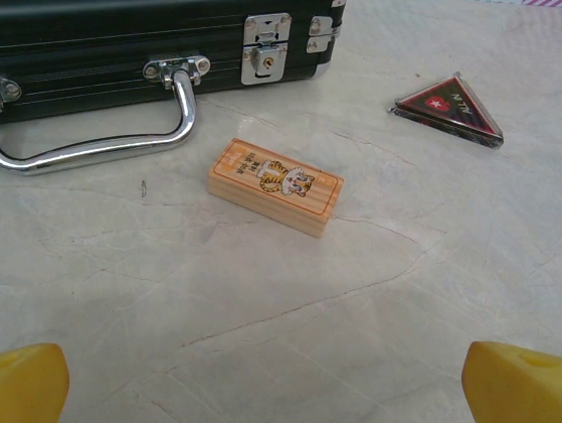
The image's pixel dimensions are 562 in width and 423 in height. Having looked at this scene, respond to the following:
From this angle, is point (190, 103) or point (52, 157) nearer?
point (52, 157)

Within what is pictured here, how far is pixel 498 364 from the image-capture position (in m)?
0.083

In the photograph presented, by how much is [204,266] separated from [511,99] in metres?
0.248

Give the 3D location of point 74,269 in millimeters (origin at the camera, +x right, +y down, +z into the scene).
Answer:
(-86, 24, 159)

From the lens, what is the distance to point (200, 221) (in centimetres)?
18.3

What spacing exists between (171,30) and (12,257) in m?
0.127

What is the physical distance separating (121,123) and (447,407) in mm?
204

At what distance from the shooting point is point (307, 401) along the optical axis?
5.52 inches

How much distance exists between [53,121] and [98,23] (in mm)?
63

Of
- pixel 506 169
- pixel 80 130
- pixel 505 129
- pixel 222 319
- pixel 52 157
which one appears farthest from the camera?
pixel 505 129

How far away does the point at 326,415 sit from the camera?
0.138 m

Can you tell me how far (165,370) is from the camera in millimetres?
140

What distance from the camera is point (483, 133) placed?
9.53 inches

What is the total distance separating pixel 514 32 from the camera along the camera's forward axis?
13.89 inches

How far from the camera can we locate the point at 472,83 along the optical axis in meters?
0.292

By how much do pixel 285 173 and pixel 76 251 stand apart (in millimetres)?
99

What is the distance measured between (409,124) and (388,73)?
2.24 inches

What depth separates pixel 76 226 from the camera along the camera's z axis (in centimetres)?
17.2

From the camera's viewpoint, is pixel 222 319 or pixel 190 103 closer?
pixel 222 319

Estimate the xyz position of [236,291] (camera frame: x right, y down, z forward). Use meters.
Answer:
(-0.018, 0.033, 0.163)

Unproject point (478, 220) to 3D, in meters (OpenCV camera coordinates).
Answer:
(0.101, 0.004, 0.207)

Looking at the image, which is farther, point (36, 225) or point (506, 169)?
point (506, 169)

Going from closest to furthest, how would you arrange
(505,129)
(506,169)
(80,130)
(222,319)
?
(222,319), (80,130), (506,169), (505,129)
